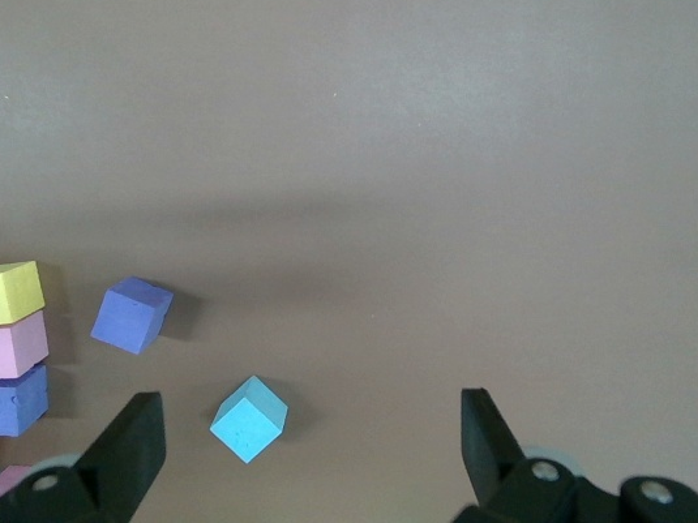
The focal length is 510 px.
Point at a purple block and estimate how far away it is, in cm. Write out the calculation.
Location: (3, 352)
Opposite edges: (0, 326), (13, 378)
Apparent size = √((13 - 0)² + (378 - 326)²) = 54 px
True size ≈ 6.2 cm
Depth = focal length × true size / apparent size = 510 × 6.2 / 54 = 58.6 cm
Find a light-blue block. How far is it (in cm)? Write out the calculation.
Location: (249, 419)
Opposite edges: (225, 444), (274, 395)
Apparent size = √((274 - 225)² + (444 - 395)²) = 69 px
True size ≈ 7.7 cm
Depth = focal length × true size / apparent size = 510 × 7.7 / 69 = 56.9 cm
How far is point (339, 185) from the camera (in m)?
0.591
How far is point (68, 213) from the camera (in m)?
0.603
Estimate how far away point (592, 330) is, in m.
0.609
